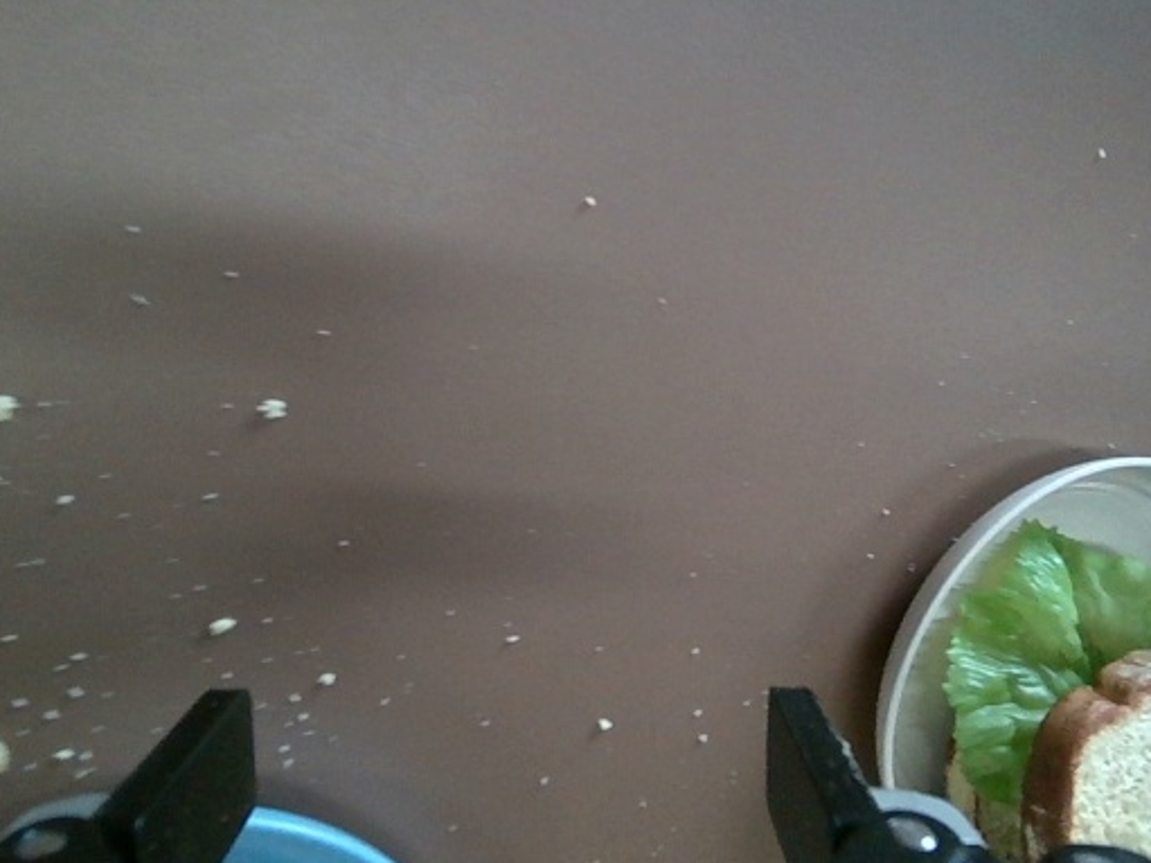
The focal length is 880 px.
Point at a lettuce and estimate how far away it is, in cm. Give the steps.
Location: (1059, 605)
Edges: (955, 724), (1130, 559)
Span in pixels = √((1130 - 955)² + (724 - 559)²) = 241 px
True span ≈ 9.7 cm
Distance = focal length × true span / span in pixels = 880 × 9.7 / 241 = 35.4 cm
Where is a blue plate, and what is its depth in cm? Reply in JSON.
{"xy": [287, 861], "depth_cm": 27.3}
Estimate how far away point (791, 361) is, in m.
0.306
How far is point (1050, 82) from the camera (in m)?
0.314
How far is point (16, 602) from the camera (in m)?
0.243
